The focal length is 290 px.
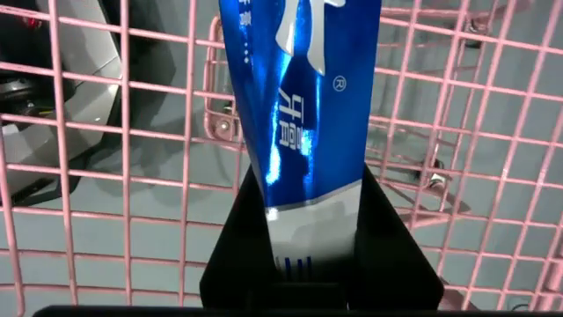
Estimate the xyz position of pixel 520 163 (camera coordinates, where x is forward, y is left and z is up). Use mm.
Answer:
(767, -659, 0)

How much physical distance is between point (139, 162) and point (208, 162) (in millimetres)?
168

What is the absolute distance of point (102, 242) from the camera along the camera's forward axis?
2.632 feet

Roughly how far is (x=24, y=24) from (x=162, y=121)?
0.28 metres

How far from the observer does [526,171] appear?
2.527 ft

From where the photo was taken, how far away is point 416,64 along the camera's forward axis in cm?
70.2

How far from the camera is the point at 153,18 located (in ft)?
2.07

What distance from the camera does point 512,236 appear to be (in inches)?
32.19

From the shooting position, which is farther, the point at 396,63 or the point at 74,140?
the point at 396,63

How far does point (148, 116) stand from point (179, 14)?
0.24 m

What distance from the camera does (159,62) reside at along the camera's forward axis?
25.55 inches

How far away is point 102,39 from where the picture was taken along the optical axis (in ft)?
1.57

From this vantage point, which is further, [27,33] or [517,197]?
[517,197]

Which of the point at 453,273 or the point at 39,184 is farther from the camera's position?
the point at 453,273

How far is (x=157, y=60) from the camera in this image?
64.7 centimetres

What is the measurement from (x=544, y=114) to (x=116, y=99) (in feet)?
3.30

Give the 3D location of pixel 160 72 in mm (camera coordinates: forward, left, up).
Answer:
(655, 262, 205)

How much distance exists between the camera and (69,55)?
0.49m

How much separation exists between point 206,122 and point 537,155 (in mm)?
871

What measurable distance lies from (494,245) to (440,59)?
22.16 inches

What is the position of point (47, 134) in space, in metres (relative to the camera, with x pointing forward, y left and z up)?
(0.522, 0.409, 0.053)
